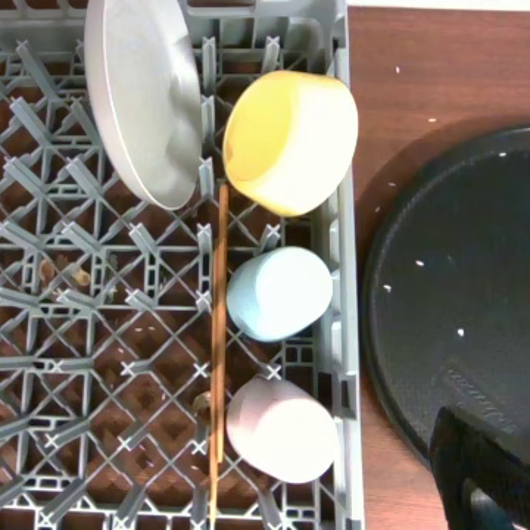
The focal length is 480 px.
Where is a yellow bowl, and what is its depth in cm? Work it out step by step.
Position in the image: (292, 131)
Edge pixels: (267, 207), (312, 73)
Size in the image = √((312 − 267)² + (207 − 73)²) = 141 px
Physical size ≈ 10.4 cm
Distance = focal length × physical size ÷ size in the image = 480 × 10.4 ÷ 141 = 35.4 cm
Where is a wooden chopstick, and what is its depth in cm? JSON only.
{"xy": [220, 318], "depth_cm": 42.3}
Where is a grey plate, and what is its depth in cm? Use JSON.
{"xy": [145, 90], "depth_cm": 39.6}
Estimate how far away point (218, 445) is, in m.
0.405
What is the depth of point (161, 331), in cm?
44.1
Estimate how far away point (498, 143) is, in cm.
45.4
